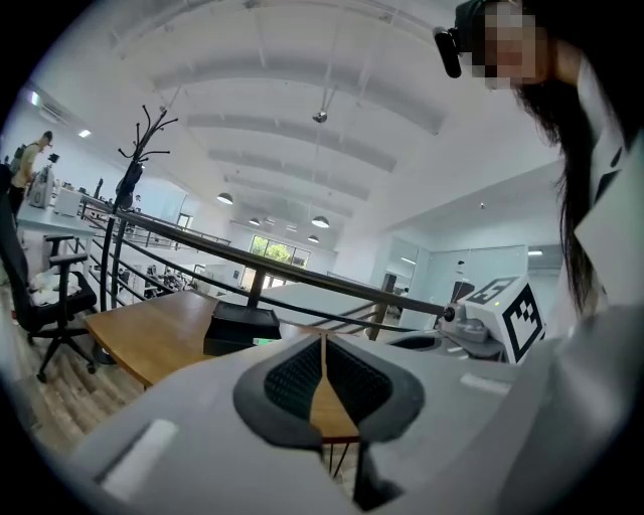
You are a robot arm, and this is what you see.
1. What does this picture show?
It shows a wide-angle view of a bright, white-ceilinged office or workshop, with a dark gripper in the foreground, a wooden table, a metal railing and a person leaning in at the right.
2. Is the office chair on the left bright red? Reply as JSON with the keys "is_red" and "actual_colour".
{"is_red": false, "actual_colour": "black"}
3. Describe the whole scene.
A fisheye camera looks past a dark two-sided gripper towards a wooden table with a black object on it, next to a dark metal railing. A person with long dark hair and a blurred face leans in at the right, near a white block with black square markings, while a black office chair and another person are at the left. The room is large and white, with an arched ceiling and hanging lamps.
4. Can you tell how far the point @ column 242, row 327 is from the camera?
About 46 centimetres
